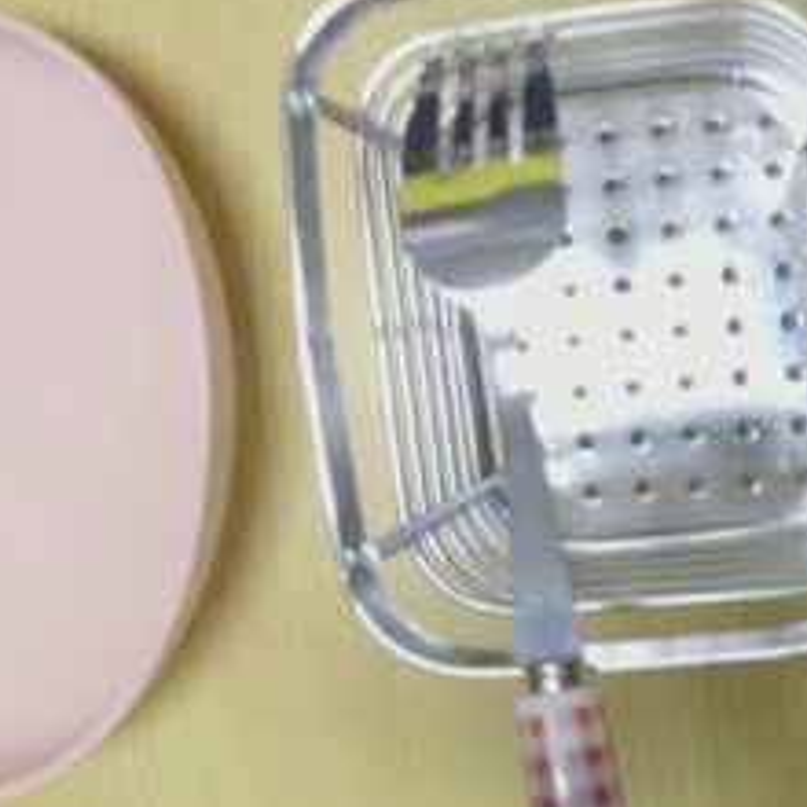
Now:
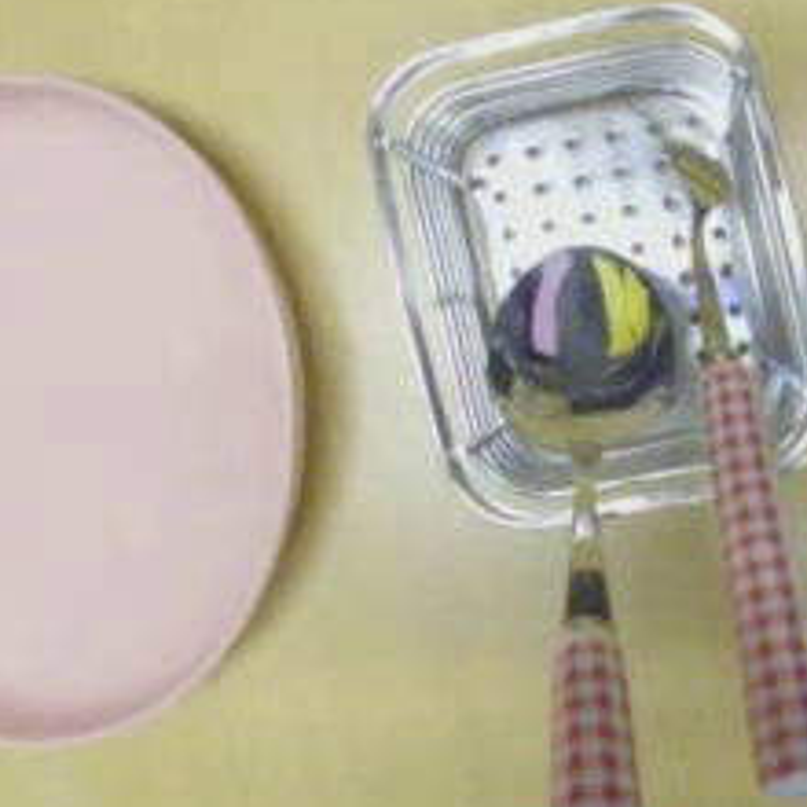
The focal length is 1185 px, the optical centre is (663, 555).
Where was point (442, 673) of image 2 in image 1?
[376, 782]
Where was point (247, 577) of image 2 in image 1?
[149, 645]
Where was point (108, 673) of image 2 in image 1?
out of view
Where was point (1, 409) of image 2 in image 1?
out of view
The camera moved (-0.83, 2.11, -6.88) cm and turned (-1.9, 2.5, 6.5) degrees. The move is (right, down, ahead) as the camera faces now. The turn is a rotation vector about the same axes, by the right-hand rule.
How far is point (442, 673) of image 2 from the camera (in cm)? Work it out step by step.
Same point in image 1: (376, 782)
Lens distortion: too large to triangulate
Estimated depth ≈ 33.4 cm
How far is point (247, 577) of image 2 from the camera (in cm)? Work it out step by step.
Same point in image 1: (149, 645)
Lens distortion: too large to triangulate
Estimated depth ≈ 30.9 cm
